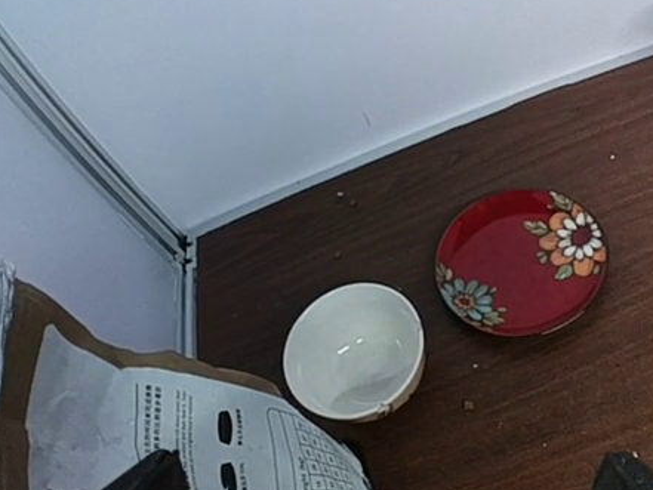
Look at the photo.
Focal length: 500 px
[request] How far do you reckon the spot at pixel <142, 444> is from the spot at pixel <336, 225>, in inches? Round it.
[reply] Looks like 15in.
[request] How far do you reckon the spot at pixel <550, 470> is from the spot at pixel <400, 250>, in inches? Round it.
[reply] Looks like 10in.
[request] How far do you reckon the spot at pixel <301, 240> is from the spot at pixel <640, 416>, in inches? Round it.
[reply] Looks like 15in.
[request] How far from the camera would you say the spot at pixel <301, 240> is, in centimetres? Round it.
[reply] About 57cm from the camera.
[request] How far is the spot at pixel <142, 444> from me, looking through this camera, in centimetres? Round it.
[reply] Roughly 21cm.
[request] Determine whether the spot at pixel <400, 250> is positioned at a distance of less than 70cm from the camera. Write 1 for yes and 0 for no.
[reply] 1
